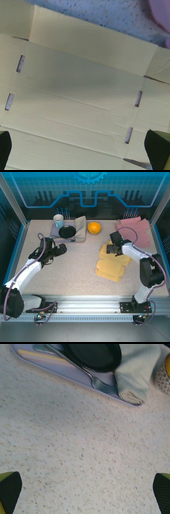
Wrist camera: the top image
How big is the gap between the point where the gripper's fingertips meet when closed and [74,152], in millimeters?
79

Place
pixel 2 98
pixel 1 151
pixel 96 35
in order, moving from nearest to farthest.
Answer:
pixel 1 151 < pixel 2 98 < pixel 96 35

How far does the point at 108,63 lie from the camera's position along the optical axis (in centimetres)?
17.1

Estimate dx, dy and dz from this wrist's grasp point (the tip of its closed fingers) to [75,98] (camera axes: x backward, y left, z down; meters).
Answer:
(-0.070, 0.006, -0.020)

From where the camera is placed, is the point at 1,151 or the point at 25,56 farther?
the point at 25,56

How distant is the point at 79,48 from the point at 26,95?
0.276ft

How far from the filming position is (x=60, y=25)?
0.165 m

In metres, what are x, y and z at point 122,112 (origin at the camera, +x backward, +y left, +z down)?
(-0.170, -0.045, 0.033)

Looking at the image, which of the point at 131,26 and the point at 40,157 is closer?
the point at 40,157

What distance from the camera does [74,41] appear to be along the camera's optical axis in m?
0.167

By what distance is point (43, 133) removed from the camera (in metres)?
0.155

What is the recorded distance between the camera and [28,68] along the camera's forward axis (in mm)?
157

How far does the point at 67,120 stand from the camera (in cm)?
16.0

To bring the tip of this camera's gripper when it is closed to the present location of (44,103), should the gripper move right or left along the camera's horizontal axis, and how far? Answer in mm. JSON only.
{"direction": "left", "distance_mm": 42}

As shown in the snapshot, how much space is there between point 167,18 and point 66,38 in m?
0.133

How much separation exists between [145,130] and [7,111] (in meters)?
0.164

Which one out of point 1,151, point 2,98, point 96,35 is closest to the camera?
point 1,151

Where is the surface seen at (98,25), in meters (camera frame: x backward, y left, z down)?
(-0.172, -0.016, -0.074)

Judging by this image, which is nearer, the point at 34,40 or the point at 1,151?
the point at 1,151

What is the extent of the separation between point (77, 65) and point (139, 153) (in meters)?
0.130

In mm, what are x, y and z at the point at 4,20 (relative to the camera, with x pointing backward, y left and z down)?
(-123, 74, -60)

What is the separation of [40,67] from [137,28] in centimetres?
13.0

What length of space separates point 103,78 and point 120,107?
4.0 cm

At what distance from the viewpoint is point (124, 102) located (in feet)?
0.560

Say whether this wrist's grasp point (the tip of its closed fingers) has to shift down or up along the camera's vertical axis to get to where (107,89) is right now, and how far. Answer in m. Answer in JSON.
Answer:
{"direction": "up", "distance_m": 0.031}

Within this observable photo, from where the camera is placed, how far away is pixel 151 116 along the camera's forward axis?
175 mm

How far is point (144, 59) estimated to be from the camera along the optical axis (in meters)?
0.178
